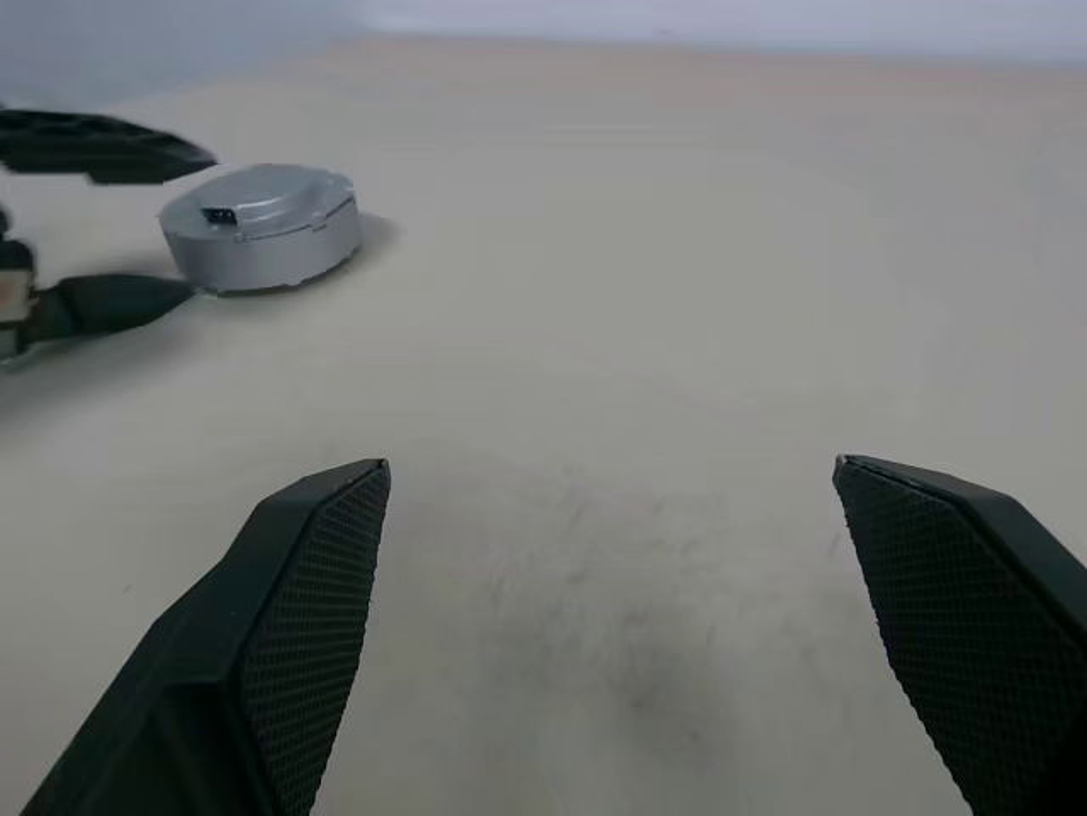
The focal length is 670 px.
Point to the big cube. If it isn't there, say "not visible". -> not visible
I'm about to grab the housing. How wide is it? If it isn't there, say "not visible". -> 8.1 cm.
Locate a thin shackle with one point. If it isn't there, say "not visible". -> not visible
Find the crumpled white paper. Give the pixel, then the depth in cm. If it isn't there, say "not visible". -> not visible
